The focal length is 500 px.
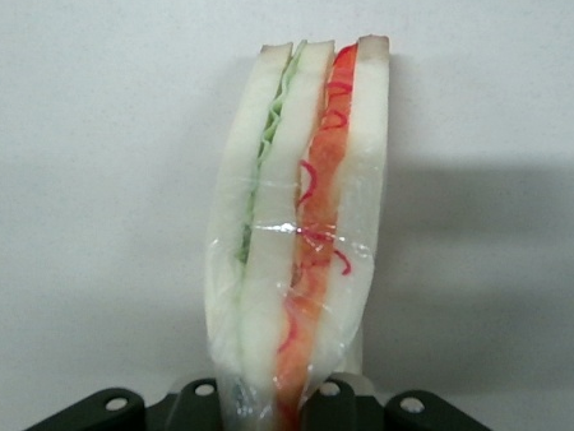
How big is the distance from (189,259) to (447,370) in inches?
5.00

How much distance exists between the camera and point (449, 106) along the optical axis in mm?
193

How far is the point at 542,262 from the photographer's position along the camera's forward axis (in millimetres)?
203

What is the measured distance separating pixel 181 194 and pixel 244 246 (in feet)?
0.323

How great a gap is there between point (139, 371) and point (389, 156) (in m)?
0.158

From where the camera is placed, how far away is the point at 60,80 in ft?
0.707

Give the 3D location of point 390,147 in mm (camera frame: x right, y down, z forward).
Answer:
(43, -28, 201)

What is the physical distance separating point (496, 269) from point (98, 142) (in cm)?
18.1

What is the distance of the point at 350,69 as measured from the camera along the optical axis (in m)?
0.155

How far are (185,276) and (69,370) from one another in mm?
81

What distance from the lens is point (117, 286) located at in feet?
0.779

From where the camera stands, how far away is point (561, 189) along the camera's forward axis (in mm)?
194

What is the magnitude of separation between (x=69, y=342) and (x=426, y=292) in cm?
17.2

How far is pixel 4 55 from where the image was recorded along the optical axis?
0.711ft

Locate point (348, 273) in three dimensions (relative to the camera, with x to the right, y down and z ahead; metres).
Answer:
(0.016, 0.015, 0.125)

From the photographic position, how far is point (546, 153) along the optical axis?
0.629 feet

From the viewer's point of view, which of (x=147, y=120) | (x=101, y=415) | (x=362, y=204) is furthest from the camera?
(x=147, y=120)

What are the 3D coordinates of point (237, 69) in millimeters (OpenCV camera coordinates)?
(-20, -60, 203)

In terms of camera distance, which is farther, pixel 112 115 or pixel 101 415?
pixel 112 115

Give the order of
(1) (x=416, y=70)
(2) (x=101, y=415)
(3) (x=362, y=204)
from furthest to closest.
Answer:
1. (1) (x=416, y=70)
2. (3) (x=362, y=204)
3. (2) (x=101, y=415)

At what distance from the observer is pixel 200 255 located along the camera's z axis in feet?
0.744

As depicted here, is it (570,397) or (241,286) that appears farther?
(570,397)

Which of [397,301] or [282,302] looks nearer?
[282,302]
